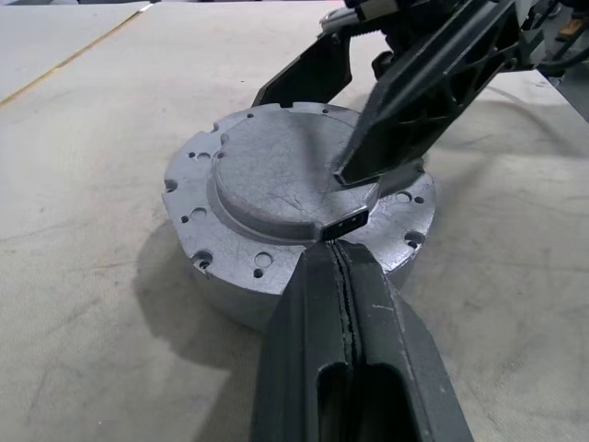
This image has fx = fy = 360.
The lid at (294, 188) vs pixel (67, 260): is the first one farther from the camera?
no
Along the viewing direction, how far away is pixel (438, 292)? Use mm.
130 millimeters
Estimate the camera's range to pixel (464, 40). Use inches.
3.9 inches
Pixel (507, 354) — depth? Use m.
0.113 meters
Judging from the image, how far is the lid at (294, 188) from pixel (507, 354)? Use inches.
3.4 inches
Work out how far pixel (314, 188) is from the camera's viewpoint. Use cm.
11.2 centimeters
